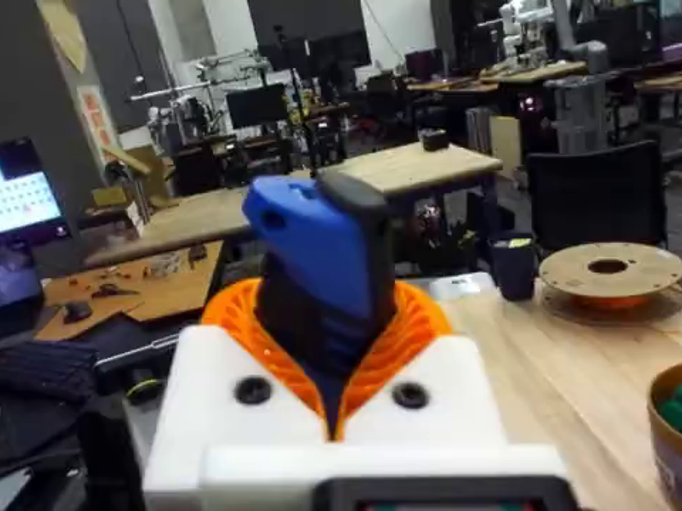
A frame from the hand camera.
Is the spot at (651, 416) less than 60 cm away from where the picture was taken? Reply YES or NO.
YES
Where along the depth axis is the spot at (382, 112), counting from the camera?
591 cm
Out of the spot at (162, 57) and the spot at (134, 267), which one is the farther away?
The spot at (162, 57)
Which has more distance from the camera: the spot at (50, 61) or the spot at (657, 23)?
The spot at (657, 23)
